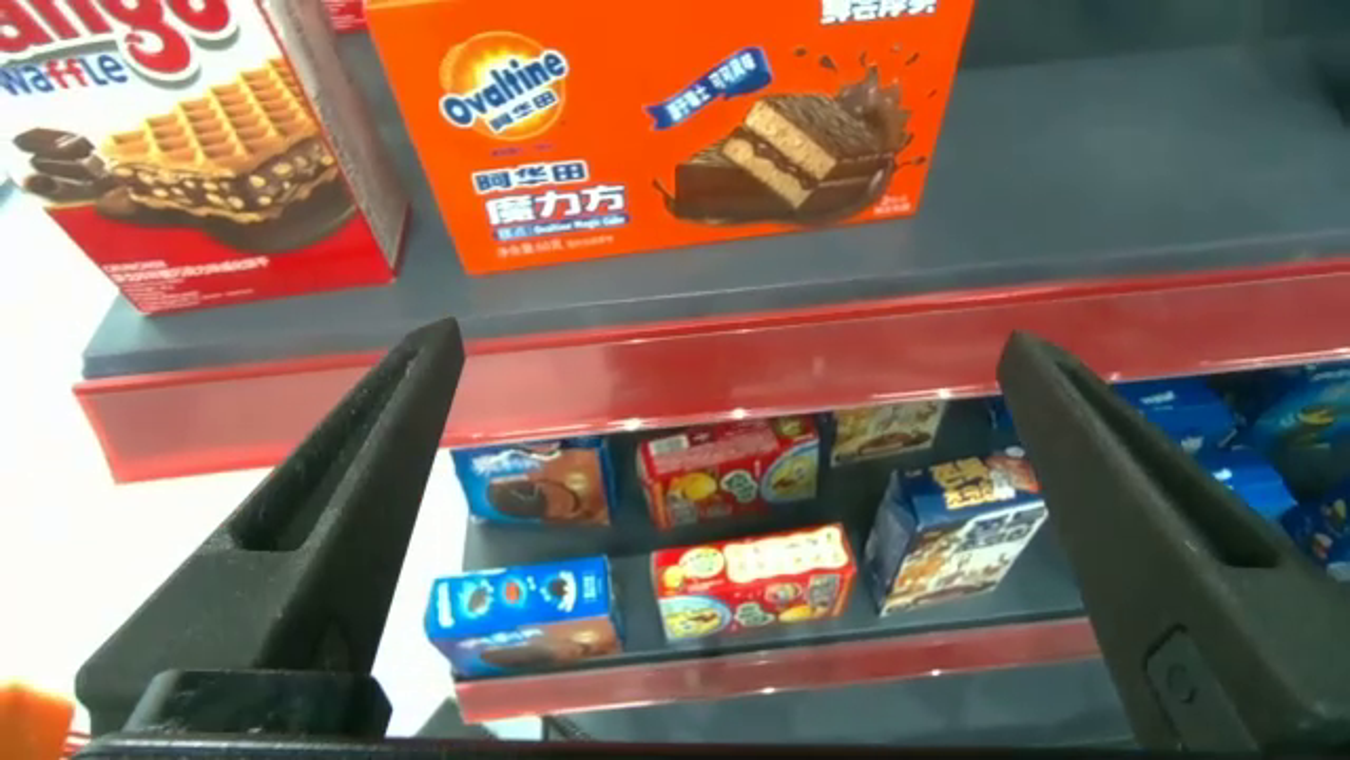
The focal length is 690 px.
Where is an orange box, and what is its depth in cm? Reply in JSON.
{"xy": [676, 127], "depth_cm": 22.3}
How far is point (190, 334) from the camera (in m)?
0.252
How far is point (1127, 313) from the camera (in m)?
0.249
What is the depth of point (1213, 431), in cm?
52.6
